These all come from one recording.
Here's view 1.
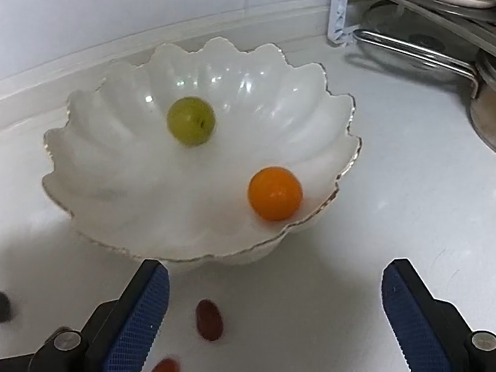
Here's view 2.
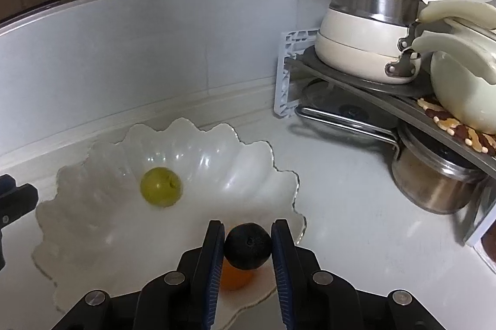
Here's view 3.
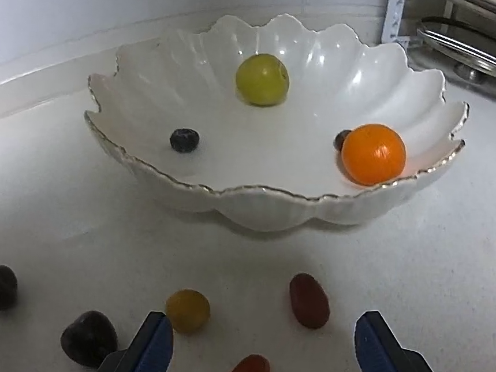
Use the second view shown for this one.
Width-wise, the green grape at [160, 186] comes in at 5.1 centimetres.
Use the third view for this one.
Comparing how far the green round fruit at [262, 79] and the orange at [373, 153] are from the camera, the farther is the green round fruit.
